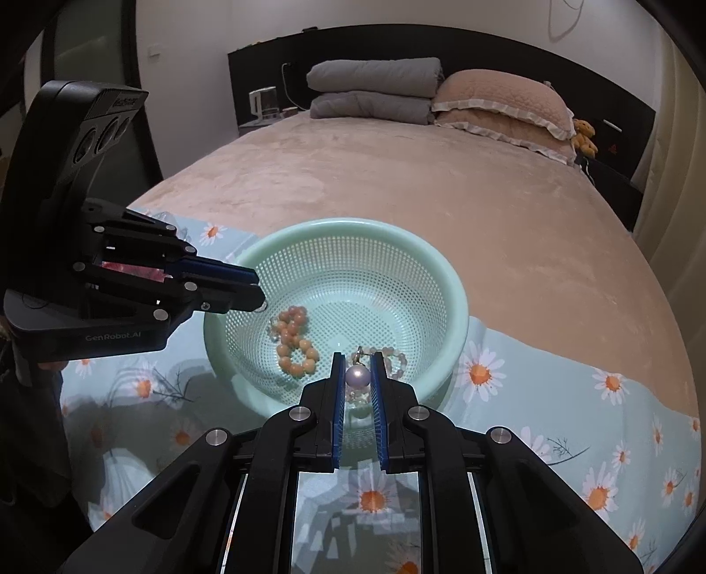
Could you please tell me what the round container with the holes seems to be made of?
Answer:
It seems to be made of plastic.
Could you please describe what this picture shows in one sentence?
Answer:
Two robotic grippers are at work over a bed, one of them holding a small item with a pearly bead above a pale green basket that has beaded bracelets in it.
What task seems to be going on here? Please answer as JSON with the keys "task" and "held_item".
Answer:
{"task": "moving jewellery into or out of a basket", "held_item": "small item with a shiny pearl-like bead"}
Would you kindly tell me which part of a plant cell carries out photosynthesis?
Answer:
The chloroplast
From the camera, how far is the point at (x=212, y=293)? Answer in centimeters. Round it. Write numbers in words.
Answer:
thirteen centimetres
